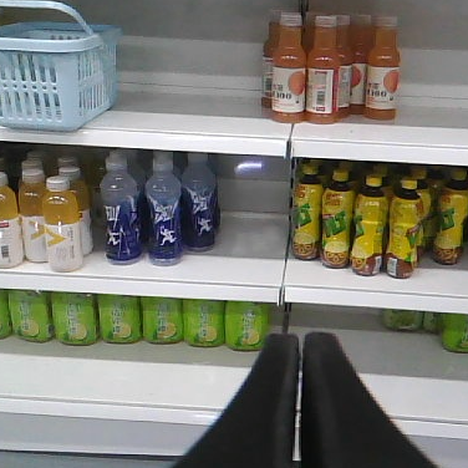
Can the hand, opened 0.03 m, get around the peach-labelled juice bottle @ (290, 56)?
No

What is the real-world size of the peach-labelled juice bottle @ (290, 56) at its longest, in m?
About 0.199 m

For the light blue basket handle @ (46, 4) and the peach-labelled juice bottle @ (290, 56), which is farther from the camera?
The peach-labelled juice bottle

